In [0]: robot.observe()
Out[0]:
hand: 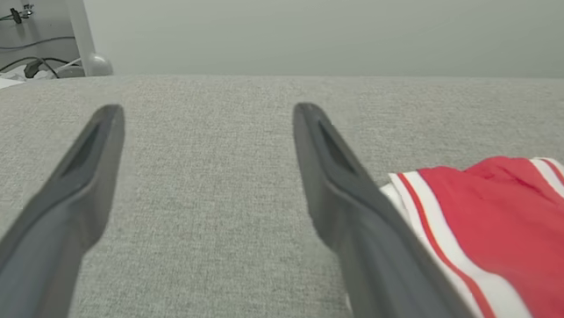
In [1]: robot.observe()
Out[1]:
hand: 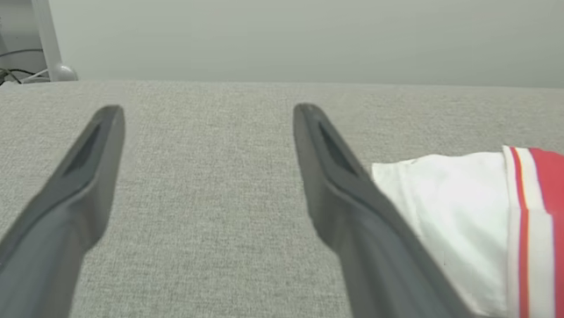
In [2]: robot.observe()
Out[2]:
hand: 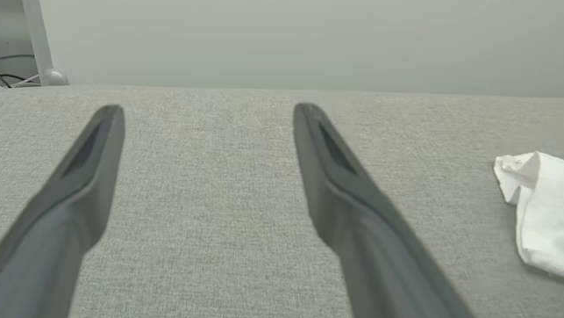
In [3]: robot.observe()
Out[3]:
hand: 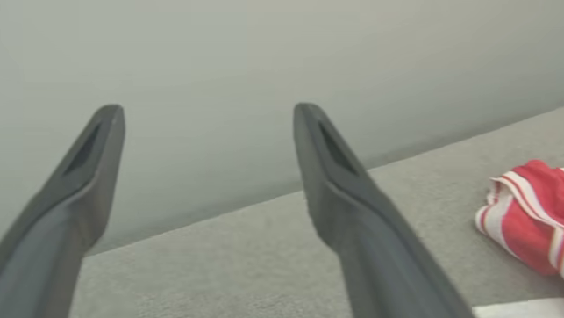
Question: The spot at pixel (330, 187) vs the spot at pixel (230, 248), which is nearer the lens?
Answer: the spot at pixel (330, 187)

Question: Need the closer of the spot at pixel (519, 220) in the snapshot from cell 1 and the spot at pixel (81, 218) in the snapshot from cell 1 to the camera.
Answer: the spot at pixel (81, 218) in the snapshot from cell 1

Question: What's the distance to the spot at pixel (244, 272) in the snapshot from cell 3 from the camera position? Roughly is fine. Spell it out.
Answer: thirty-three centimetres

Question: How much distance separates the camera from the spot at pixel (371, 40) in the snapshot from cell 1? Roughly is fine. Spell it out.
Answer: sixty-two centimetres

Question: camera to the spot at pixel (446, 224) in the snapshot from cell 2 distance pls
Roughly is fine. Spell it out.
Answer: twenty-nine centimetres

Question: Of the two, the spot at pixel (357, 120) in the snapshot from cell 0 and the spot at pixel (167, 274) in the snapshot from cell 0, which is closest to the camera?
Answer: the spot at pixel (167, 274) in the snapshot from cell 0

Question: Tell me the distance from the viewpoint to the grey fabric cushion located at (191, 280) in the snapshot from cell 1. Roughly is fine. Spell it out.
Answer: twenty-three centimetres

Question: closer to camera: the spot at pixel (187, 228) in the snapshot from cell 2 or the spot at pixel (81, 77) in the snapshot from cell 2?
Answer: the spot at pixel (187, 228) in the snapshot from cell 2

